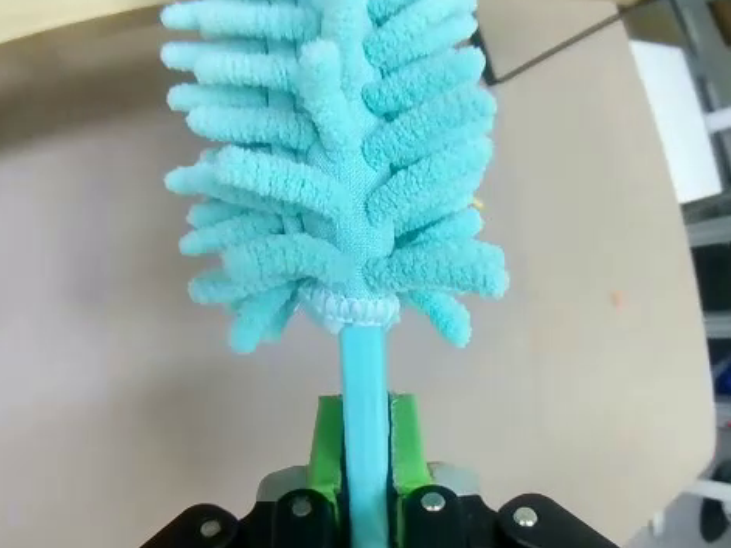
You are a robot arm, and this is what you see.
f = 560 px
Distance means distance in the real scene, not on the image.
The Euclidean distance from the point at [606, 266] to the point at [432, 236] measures 0.39m.
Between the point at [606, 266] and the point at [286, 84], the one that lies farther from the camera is the point at [606, 266].
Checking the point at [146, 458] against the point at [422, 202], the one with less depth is the point at [422, 202].
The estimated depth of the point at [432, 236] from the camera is 0.12m.
